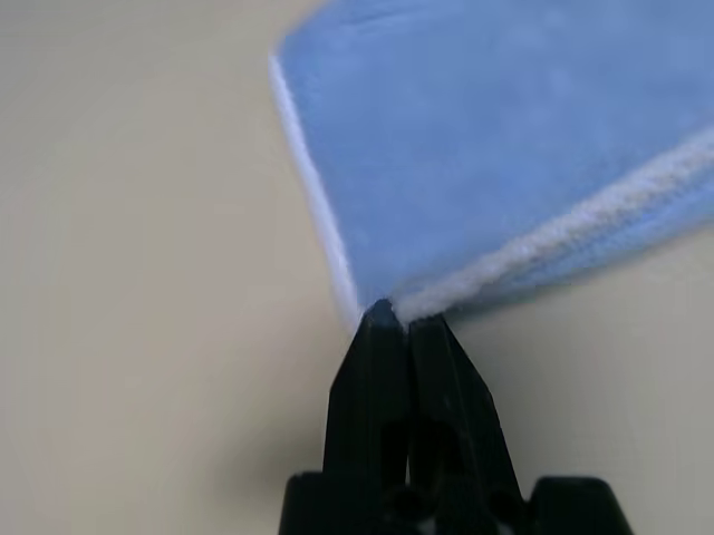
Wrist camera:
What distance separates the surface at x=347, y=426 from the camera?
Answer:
75 mm.
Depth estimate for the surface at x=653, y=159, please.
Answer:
140 mm.
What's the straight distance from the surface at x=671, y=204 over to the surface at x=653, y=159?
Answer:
18 mm.
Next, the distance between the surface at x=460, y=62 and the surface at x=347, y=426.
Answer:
167 mm.
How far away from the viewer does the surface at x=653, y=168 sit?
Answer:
136 mm.
